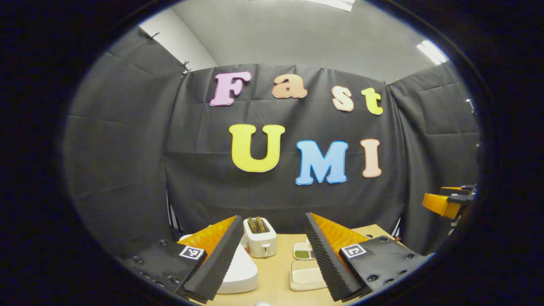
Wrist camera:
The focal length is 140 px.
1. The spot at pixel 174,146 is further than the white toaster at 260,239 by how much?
About 367 mm
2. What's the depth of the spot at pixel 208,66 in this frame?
About 2022 mm
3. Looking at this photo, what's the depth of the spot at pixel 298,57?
About 1975 mm
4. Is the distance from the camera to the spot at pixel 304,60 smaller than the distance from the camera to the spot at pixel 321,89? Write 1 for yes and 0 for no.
0
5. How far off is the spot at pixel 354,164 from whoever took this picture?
About 902 mm
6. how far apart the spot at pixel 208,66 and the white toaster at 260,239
About 3023 mm
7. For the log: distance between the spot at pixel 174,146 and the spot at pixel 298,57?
About 2517 mm
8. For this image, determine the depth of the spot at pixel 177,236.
About 782 mm
